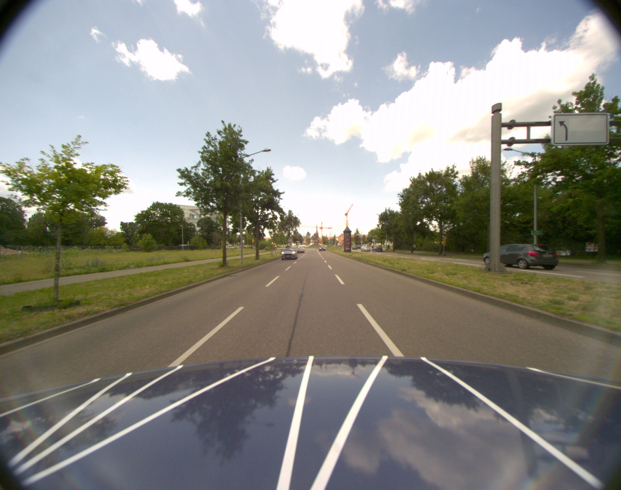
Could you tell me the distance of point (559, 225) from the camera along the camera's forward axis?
22.5m

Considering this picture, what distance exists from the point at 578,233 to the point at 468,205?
37.2ft

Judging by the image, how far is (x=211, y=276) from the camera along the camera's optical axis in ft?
38.9

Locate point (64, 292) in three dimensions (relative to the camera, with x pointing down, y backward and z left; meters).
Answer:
(1.69, -8.08, 9.16)

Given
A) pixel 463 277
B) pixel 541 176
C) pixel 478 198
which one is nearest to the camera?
pixel 463 277

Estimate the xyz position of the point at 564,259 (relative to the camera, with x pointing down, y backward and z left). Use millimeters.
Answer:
(669, -11815, -13677)

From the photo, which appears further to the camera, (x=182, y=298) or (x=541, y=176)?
(x=541, y=176)

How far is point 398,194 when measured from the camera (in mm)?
35769

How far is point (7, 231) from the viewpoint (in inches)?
2200

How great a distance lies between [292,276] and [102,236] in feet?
286

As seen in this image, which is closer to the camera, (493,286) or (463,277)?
(493,286)

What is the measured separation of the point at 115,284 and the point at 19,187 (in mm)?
6115

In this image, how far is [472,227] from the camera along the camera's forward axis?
2964 centimetres

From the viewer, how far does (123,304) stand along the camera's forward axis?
6.23m

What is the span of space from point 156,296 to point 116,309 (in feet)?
4.74

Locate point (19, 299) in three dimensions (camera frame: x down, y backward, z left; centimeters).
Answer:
(169, -709, 951)

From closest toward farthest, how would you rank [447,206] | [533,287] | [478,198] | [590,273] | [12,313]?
[12,313] → [533,287] → [590,273] → [478,198] → [447,206]

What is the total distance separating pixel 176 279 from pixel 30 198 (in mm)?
7160

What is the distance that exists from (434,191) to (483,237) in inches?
523

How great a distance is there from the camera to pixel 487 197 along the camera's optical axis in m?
22.3

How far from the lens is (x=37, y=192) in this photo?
17.0 ft

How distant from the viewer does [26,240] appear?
58.3 metres

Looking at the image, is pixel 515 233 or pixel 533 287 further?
pixel 515 233
